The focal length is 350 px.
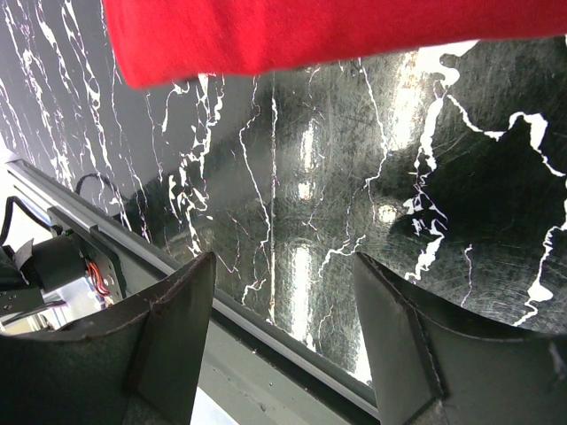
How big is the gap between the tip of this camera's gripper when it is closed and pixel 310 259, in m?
0.047

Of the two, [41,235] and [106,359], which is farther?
[41,235]

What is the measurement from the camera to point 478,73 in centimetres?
11.0

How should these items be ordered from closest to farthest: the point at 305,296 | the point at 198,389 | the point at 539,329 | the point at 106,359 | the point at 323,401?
1. the point at 106,359
2. the point at 539,329
3. the point at 305,296
4. the point at 323,401
5. the point at 198,389

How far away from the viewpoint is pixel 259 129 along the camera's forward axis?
7.19 inches

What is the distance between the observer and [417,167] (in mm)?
135

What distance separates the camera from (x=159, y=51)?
0.186 m

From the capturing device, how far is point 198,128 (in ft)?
0.711

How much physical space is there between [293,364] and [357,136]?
0.177 metres

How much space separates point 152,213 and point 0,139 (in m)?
0.468

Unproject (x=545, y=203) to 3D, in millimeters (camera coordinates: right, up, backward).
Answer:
(84, 4, -111)

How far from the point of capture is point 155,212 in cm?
29.8

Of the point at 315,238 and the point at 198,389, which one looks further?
the point at 198,389

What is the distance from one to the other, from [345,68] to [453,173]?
0.195 ft

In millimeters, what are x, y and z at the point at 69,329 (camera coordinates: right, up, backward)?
(-46, -24, -73)

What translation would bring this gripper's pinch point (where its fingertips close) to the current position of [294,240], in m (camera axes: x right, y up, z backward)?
(0.006, 0.006, -0.047)

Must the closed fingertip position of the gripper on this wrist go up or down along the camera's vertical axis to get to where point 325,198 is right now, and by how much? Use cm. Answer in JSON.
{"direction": "up", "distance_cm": 2.8}

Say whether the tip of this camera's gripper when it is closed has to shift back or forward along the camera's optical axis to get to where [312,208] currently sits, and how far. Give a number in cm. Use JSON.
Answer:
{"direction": "forward", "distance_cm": 2.9}

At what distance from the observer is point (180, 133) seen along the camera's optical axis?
231 mm

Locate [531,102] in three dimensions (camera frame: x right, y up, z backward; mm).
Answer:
(74, 35, -104)

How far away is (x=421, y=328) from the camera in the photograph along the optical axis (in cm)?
7.6

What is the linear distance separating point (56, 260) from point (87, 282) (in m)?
0.123

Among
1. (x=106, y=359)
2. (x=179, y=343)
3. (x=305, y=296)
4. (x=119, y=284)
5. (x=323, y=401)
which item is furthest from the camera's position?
(x=119, y=284)

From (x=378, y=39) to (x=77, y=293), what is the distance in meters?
0.666

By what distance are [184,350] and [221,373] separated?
244 millimetres

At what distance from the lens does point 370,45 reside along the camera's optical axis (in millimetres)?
123

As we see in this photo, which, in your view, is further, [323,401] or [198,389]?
[198,389]
